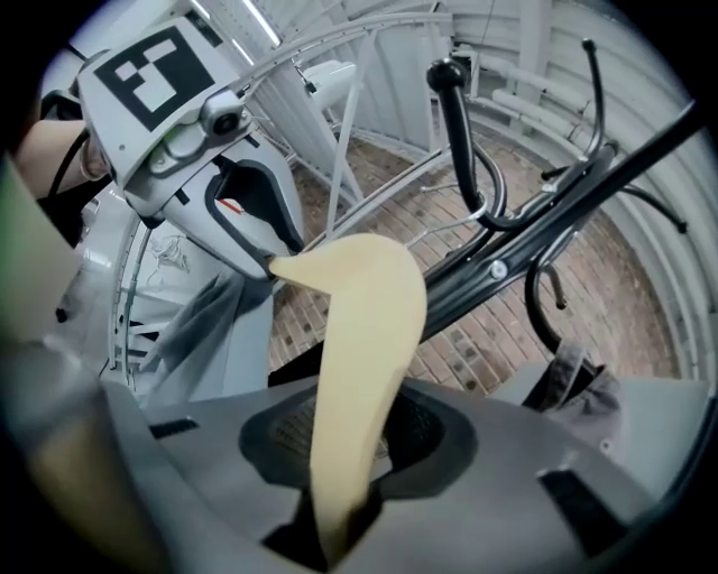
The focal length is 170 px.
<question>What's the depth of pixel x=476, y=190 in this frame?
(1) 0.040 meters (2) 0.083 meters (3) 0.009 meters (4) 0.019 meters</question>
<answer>2</answer>
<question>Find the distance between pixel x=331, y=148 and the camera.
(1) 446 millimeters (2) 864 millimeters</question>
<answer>1</answer>
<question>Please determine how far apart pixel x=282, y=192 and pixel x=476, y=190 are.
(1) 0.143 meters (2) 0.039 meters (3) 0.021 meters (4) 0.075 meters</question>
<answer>1</answer>
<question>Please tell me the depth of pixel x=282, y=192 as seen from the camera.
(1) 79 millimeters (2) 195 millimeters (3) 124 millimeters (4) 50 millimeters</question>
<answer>3</answer>
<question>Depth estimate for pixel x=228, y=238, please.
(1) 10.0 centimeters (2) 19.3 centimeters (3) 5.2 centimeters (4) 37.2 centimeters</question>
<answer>1</answer>
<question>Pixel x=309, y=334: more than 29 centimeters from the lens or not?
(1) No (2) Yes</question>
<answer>2</answer>
